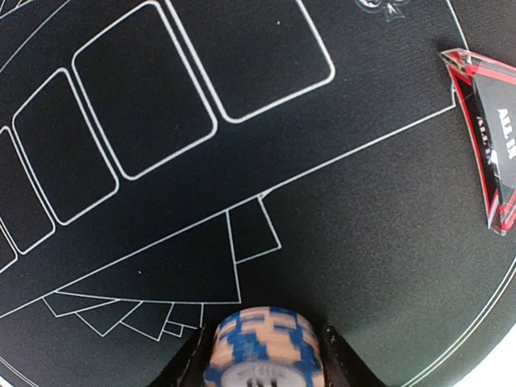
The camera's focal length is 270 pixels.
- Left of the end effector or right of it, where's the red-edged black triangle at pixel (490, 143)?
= right
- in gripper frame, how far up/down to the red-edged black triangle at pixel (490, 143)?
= up 7.5 cm
